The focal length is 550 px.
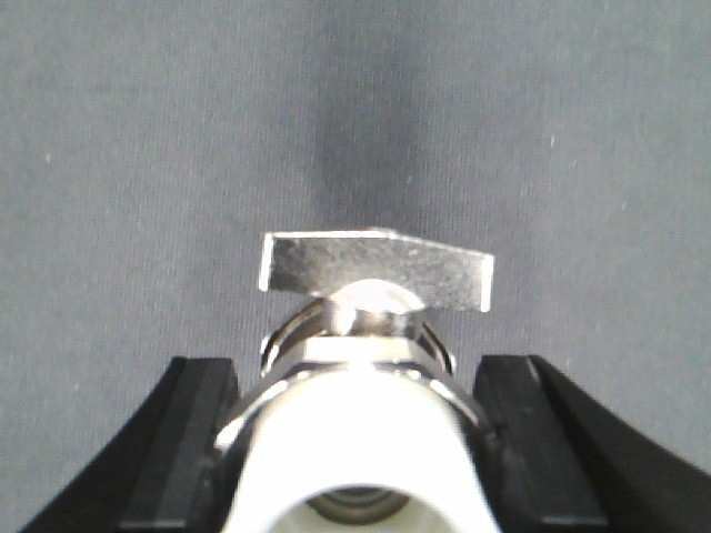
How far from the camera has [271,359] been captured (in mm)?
213

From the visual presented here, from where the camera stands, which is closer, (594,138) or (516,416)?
(516,416)

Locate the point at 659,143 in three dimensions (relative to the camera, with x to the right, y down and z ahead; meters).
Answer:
(0.146, -0.050, 0.265)

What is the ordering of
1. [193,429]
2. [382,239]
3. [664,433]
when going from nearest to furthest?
[193,429] → [382,239] → [664,433]

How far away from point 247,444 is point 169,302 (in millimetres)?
184

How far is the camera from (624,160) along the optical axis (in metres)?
0.27

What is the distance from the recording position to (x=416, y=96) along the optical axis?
26.9 centimetres

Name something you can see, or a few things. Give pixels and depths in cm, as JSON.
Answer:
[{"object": "flat handle", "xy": [376, 272], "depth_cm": 11.1}, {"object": "silver valve", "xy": [362, 443], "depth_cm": 8.1}]

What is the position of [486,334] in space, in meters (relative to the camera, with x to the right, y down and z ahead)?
(0.061, 0.040, 0.257)

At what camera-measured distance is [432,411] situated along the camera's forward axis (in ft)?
0.29

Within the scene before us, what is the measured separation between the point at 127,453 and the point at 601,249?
0.779 ft

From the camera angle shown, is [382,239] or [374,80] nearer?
[382,239]

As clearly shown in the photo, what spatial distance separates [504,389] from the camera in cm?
9.8

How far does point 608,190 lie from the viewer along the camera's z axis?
0.866 ft

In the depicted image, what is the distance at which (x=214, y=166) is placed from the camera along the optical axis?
0.27 meters

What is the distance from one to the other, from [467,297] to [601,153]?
0.604ft

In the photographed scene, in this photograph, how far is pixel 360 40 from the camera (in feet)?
0.89

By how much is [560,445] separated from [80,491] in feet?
0.23
